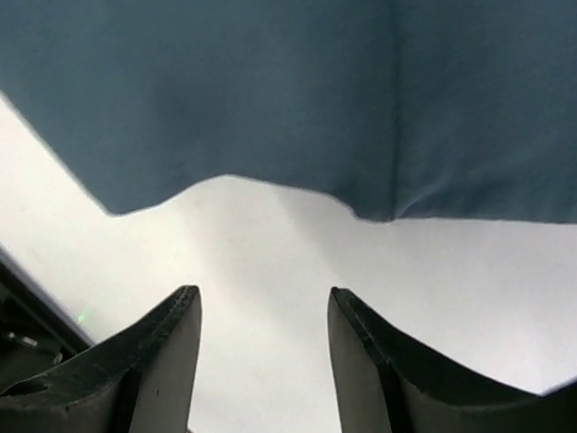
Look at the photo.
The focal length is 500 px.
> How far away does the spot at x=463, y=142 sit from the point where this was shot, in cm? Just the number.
15.9
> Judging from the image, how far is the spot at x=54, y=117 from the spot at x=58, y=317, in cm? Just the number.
14.7
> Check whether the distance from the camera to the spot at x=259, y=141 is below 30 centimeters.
yes
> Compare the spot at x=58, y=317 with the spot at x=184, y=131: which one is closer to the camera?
spot at x=184, y=131
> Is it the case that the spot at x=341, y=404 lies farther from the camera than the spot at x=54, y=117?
no
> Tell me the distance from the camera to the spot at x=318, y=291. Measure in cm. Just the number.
22.5
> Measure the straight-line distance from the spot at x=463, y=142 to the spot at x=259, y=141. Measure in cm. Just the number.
6.6
